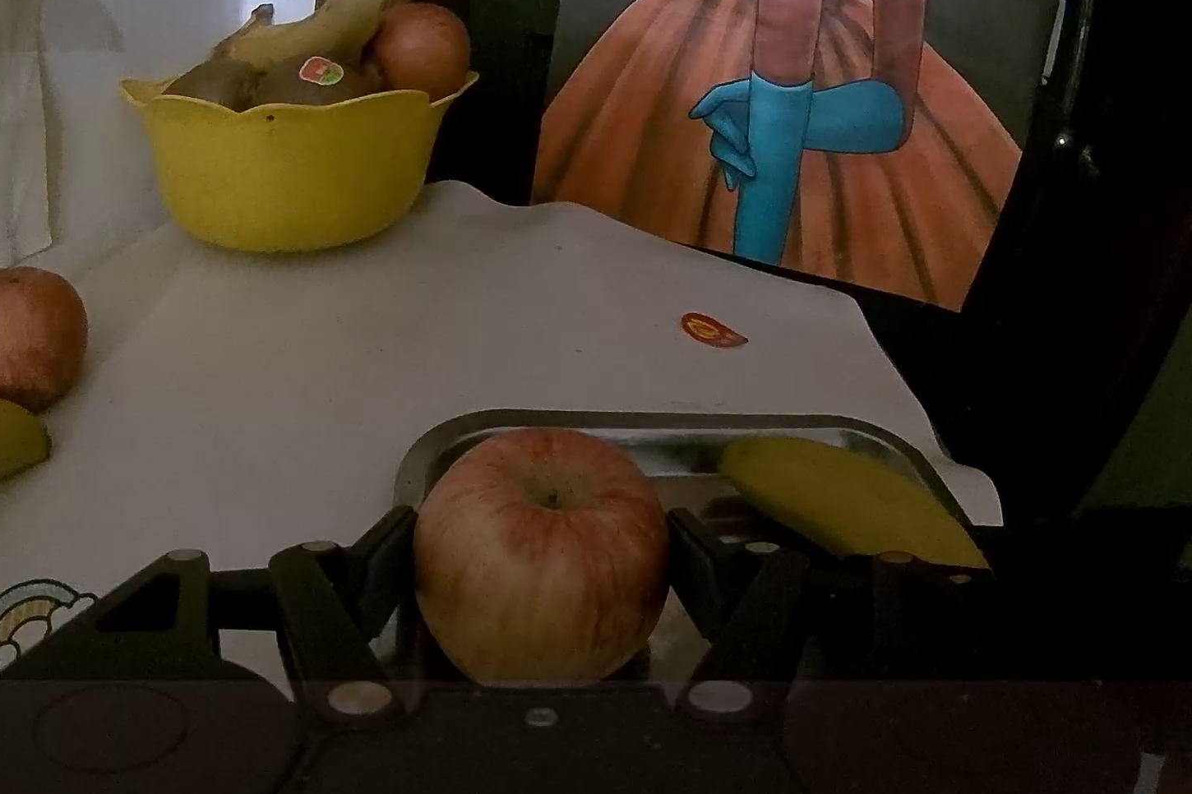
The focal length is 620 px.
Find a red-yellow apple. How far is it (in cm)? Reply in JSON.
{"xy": [542, 553], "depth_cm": 11.7}
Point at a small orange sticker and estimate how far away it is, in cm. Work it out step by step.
Pixel: (710, 330)
Edge pixels: (681, 318), (738, 346)
Apparent size = √((738 − 681)² + (346 − 318)²) = 64 px
Actual size ≈ 3.6 cm
Distance = focal length × actual size / apparent size = 620 × 3.6 / 64 = 34.9 cm
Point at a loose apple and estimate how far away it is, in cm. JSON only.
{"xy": [16, 337], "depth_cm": 17.0}
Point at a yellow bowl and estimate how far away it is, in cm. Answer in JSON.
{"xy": [288, 168], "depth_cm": 27.3}
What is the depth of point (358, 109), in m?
0.263
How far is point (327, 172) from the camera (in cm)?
28.5
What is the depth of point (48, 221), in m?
0.251
